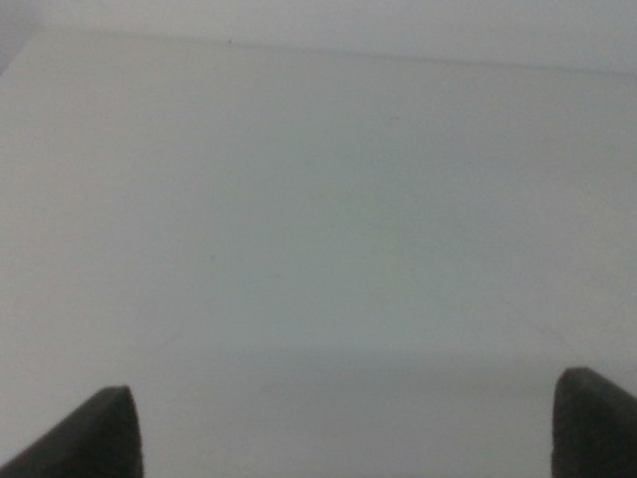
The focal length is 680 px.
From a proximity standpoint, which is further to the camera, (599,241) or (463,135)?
(463,135)

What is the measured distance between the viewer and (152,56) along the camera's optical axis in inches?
22.80

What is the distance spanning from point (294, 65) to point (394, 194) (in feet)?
0.691

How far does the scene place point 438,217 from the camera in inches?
16.09

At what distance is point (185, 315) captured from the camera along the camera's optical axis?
325 millimetres

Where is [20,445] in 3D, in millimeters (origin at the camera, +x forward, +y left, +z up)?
(261, 112, -78)

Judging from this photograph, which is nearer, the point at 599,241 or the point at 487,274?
the point at 487,274

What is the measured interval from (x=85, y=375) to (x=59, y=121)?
24.1 cm

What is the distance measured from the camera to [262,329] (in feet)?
1.052

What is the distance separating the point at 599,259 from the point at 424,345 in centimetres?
13.4

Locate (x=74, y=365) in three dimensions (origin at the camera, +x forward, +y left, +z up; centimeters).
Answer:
(29.5, 10.4, -5.4)

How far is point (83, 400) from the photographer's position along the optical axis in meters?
0.281

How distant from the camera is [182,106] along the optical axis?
0.506 meters

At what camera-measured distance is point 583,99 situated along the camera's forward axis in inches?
22.42

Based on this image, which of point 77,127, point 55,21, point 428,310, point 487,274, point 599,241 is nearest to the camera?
point 428,310

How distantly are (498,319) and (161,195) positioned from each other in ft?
0.674

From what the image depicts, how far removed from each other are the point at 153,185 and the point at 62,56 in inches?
8.60

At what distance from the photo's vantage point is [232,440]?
0.880ft

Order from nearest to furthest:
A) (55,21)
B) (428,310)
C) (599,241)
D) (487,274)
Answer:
(428,310)
(487,274)
(599,241)
(55,21)

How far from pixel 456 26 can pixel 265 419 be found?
450 millimetres

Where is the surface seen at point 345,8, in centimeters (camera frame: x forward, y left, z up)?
(60.4, -2.4, 20.2)

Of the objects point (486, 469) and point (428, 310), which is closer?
point (486, 469)

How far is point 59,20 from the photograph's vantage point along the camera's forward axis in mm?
606
